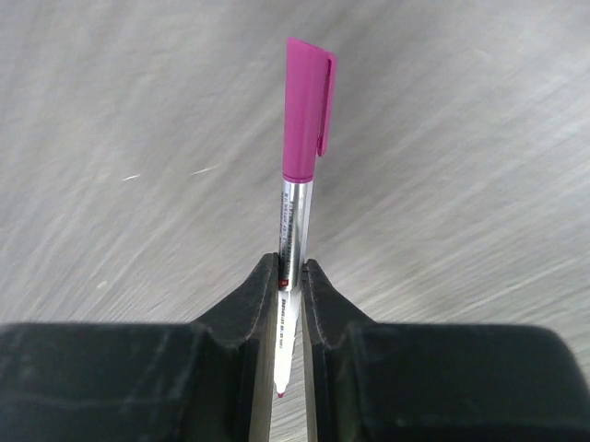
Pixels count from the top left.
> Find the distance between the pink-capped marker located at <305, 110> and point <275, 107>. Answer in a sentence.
Taking depth into account, the pink-capped marker located at <305, 110> and point <275, 107> are 0.058 m apart.
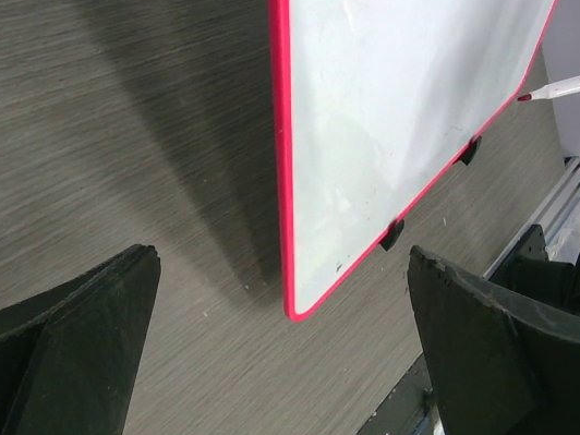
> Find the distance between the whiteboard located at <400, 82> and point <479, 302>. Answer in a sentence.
Taking depth into account, the whiteboard located at <400, 82> and point <479, 302> are 0.171 m apart.
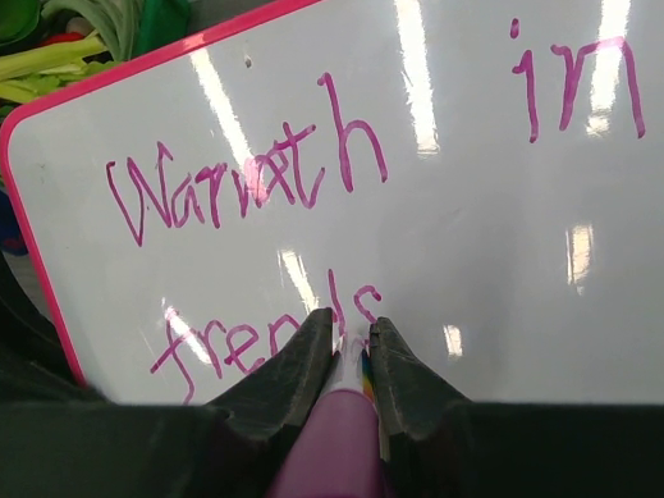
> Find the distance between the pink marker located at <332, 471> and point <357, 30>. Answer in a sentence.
Taking depth into account, the pink marker located at <332, 471> and point <357, 30> are 0.165 m apart.
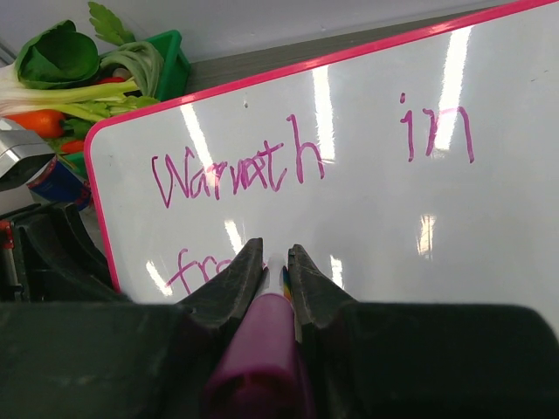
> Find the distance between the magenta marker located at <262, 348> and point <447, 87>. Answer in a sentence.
Taking depth into account, the magenta marker located at <262, 348> and point <447, 87> are 0.188 m apart.
